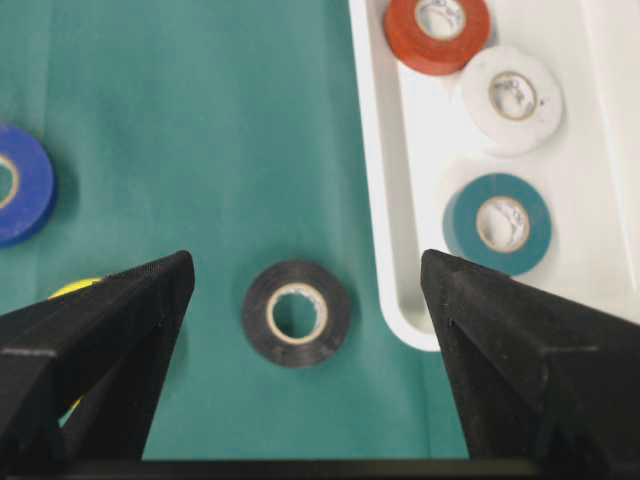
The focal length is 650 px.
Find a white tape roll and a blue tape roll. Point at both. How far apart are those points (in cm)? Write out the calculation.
White tape roll: at (507, 97), depth ≈ 46.5 cm
Blue tape roll: at (463, 239), depth ≈ 42.1 cm
Offset across the image ≈ 11.0 cm
Depth offset = 46.5 − 42.1 = 4.4 cm
Straight-line distance = √(offset across the image² + depth offset²) = √(11.0² + 4.4²) = 11.8 cm
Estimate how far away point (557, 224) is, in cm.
45.5
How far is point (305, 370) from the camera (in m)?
0.403
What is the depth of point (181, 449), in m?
0.381
